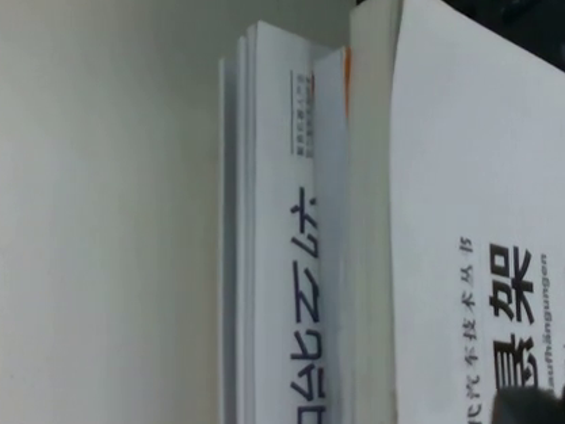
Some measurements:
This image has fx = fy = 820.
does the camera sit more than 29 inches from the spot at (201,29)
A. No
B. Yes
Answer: A
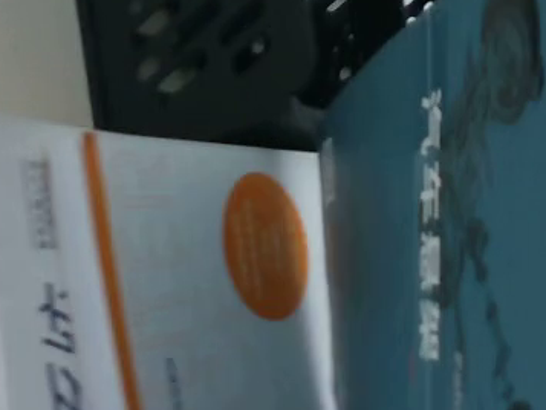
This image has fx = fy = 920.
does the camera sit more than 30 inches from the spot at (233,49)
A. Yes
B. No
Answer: B
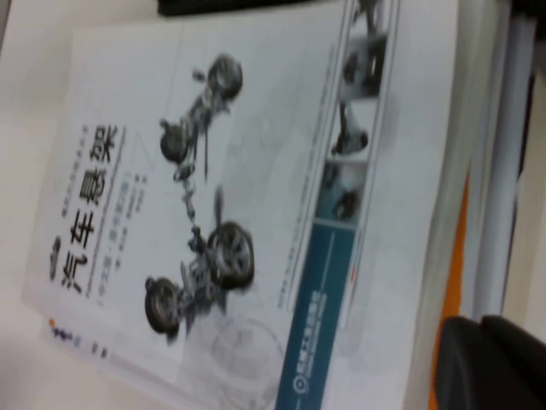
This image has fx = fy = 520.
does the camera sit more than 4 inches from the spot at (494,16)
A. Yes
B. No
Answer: A
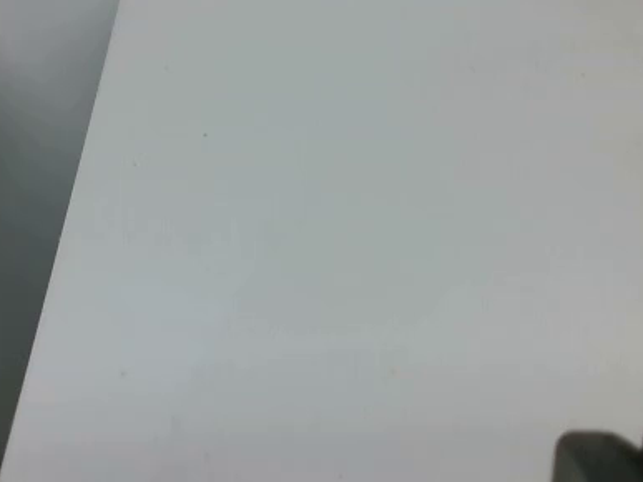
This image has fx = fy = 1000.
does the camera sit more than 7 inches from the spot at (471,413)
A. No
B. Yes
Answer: B
